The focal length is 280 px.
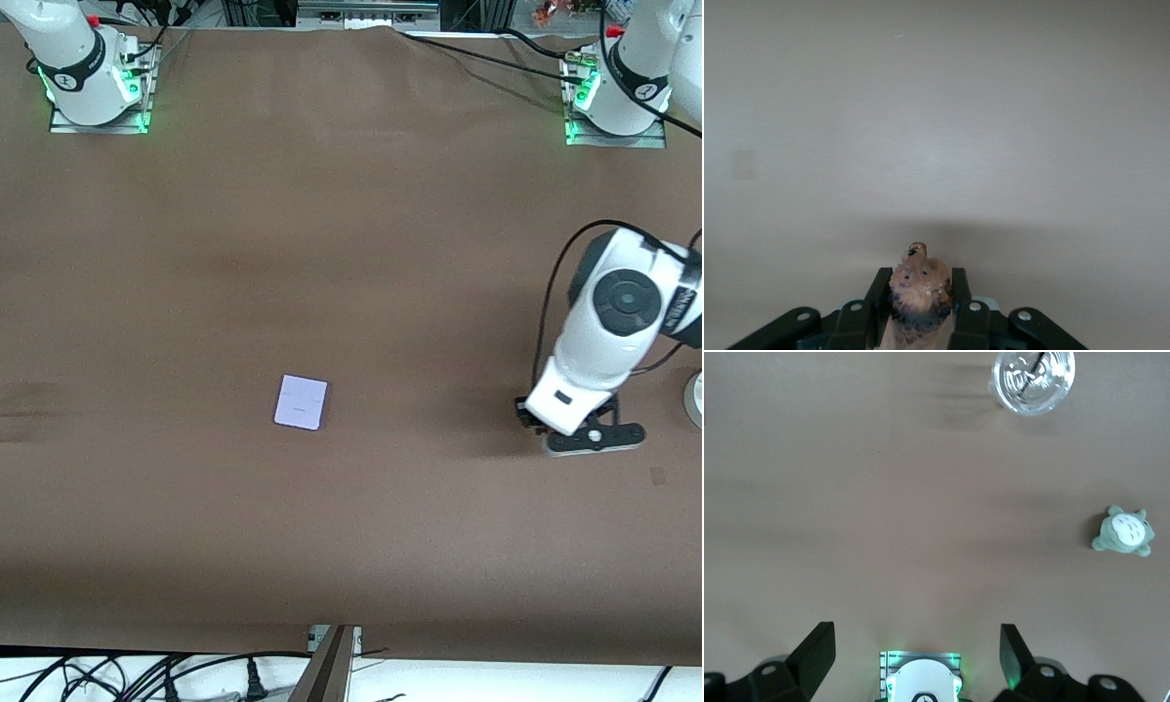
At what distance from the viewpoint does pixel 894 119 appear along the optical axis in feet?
0.870

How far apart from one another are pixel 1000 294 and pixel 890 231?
0.115 metres

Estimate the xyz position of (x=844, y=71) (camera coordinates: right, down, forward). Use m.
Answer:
(-0.090, -0.102, 0.269)

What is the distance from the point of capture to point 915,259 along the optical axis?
5.31 inches

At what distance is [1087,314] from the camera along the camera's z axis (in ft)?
0.822

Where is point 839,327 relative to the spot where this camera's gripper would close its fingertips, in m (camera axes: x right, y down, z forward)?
(-0.026, -0.009, -0.064)

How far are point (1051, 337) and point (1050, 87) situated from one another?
22.4 centimetres

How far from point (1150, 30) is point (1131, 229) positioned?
7.20 inches

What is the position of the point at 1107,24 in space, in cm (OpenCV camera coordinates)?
(15.7, -14.3, 26.0)

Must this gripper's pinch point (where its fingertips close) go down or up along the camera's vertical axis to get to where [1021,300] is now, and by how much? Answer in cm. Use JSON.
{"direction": "down", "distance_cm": 4.8}

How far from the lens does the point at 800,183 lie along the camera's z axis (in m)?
0.267

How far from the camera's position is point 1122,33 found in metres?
0.259

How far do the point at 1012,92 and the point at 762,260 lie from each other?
28.3 cm

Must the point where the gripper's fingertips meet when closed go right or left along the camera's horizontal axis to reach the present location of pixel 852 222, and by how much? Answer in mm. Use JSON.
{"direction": "left", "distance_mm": 70}

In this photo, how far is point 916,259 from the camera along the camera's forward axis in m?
0.135

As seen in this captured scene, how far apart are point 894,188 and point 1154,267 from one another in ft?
0.803

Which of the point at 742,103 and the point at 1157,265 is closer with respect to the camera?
the point at 1157,265

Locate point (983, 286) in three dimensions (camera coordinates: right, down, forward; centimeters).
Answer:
(4.1, 9.8, 25.6)

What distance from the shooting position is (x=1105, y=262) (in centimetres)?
25.2

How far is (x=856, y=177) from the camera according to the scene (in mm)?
265

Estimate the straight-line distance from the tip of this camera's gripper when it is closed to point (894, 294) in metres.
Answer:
0.037

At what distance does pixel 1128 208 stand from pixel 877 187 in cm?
22.9

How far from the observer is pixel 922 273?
0.130 m
